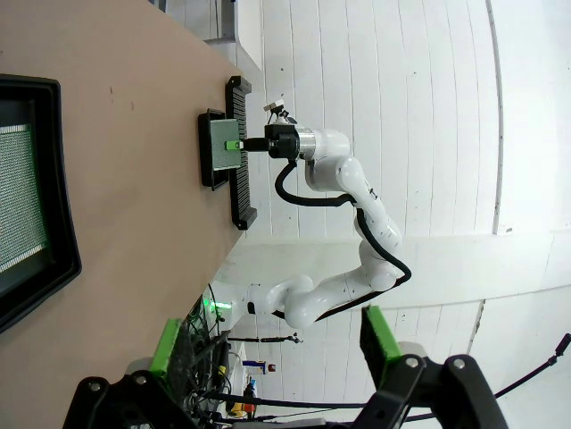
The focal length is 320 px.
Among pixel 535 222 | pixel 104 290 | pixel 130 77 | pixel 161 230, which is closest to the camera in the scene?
pixel 104 290

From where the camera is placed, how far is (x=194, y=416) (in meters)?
0.827

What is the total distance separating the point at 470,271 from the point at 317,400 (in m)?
1.726

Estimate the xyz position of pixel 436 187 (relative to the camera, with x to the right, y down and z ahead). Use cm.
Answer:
(103.2, -21.5, 201.5)

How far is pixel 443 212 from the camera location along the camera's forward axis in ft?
6.711

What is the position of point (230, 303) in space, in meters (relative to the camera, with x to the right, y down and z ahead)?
(-0.194, 0.304, 1.127)

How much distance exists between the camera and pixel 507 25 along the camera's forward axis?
5.617 ft

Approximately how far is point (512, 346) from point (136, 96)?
329.3cm

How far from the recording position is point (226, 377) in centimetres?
115.0

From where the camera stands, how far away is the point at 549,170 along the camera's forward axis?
6.243ft

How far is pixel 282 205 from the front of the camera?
7.176 ft

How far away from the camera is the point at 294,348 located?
97.14 inches

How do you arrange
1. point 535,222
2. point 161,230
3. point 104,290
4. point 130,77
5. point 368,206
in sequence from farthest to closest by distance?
point 535,222, point 368,206, point 161,230, point 130,77, point 104,290

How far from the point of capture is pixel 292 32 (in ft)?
6.255

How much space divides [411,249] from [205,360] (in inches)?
63.98

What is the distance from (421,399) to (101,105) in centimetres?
41.9

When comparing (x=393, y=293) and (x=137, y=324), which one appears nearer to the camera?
(x=137, y=324)

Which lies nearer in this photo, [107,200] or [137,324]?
[107,200]

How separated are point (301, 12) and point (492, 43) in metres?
1.423

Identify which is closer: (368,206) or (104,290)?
(104,290)

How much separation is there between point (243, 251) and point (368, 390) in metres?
1.674

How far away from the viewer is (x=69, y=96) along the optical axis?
275 mm

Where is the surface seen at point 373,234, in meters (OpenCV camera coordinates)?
(0.251, 0.044, 0.886)
